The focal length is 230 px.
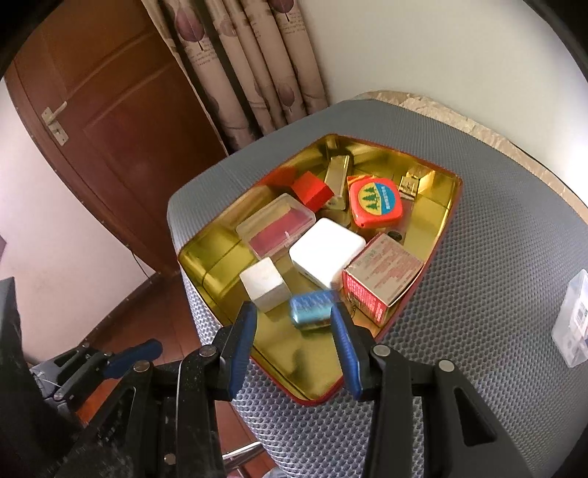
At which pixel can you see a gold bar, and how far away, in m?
(338,173), 0.253 m

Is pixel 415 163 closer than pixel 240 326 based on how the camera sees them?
No

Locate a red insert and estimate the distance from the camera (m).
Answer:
[276, 224], 0.225 m

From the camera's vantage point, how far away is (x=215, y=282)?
8.22 inches

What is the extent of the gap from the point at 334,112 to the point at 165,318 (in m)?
1.047

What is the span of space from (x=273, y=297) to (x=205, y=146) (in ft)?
2.248

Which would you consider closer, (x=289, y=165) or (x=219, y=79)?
(x=289, y=165)

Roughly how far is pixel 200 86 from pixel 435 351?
73.1 centimetres

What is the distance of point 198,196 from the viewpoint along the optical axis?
331mm

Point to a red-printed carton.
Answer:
(382, 272)

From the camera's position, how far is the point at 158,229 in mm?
773

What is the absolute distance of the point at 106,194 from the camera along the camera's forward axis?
0.566 metres

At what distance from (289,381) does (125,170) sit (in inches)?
30.65

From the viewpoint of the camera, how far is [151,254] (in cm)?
82.0

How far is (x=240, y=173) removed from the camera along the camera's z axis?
329mm

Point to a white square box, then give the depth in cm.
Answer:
(327,250), 18.0 cm

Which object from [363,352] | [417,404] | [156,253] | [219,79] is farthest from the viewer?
[156,253]

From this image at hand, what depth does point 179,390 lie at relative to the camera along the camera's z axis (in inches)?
1.99

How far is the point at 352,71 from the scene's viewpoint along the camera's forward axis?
471 mm

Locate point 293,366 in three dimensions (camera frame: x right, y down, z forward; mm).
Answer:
(3, 95, 159)

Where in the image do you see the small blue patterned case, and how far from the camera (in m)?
[312, 309], 0.154 m

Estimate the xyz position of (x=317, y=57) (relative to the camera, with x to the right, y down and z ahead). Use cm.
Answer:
(8.8, -60.2, 51.9)

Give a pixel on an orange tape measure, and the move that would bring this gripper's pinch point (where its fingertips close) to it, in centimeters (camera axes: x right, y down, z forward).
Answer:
[375,202], offset (7.8, -7.7, 6.4)
